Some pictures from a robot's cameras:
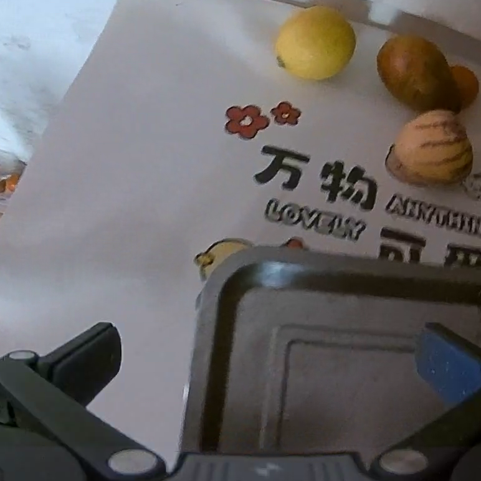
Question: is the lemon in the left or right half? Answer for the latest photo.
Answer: Right

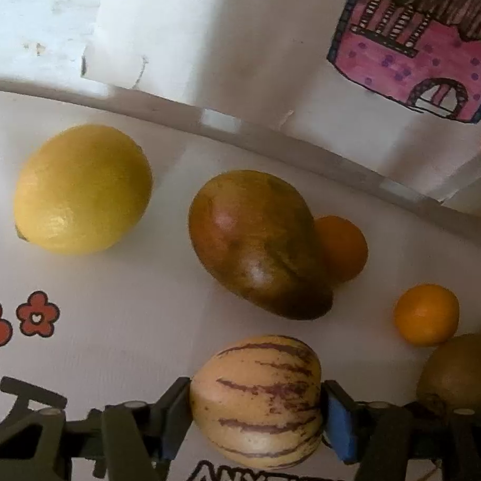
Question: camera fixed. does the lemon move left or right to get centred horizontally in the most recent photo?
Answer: Right

